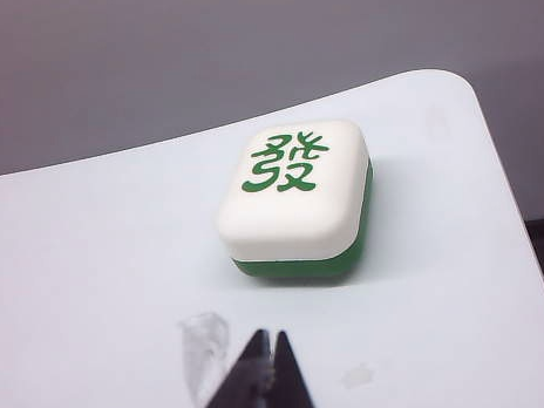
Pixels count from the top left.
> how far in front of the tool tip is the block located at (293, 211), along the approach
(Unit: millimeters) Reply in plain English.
Measured along the approach axis, the fingertips are short of the block located at (293, 211) by 175 mm.
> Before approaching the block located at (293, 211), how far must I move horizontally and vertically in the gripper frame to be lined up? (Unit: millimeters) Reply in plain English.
Aligning the claw with the block located at (293, 211) in the gripper frame takes 10 mm left and 116 mm down.
